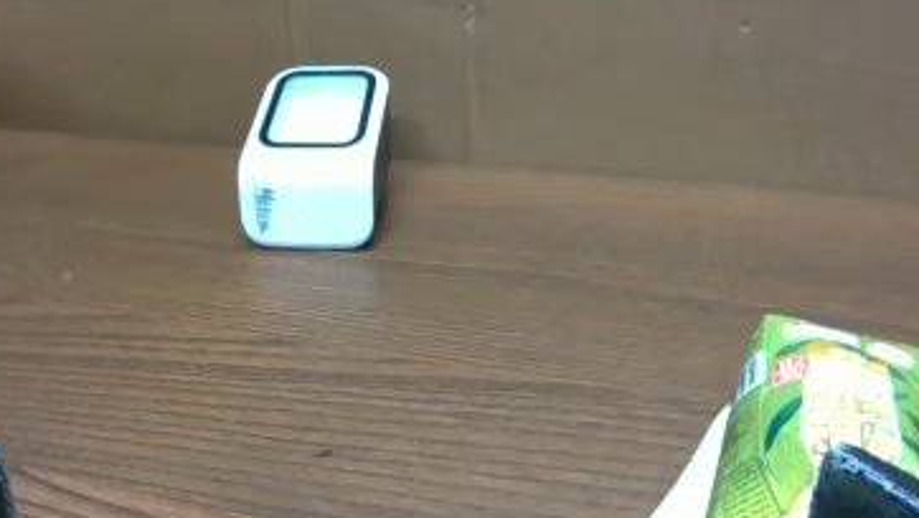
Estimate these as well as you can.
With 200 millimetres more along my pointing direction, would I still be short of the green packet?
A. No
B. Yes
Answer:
A
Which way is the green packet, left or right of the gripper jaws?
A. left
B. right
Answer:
B
